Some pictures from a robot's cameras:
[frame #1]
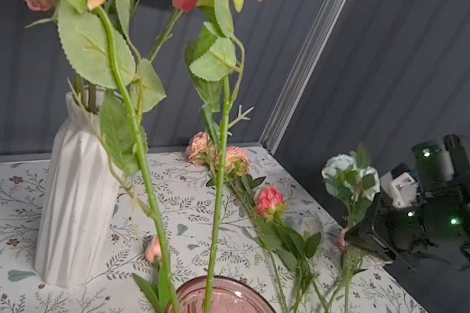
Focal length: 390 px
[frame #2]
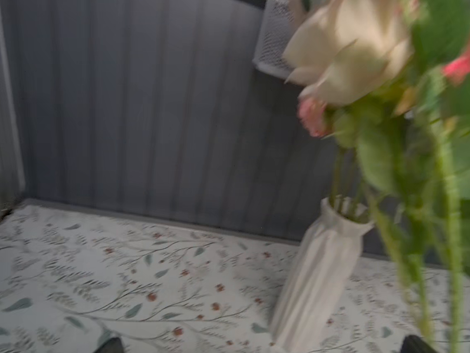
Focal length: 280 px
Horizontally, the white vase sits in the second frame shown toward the right.
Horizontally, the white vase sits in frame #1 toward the left.
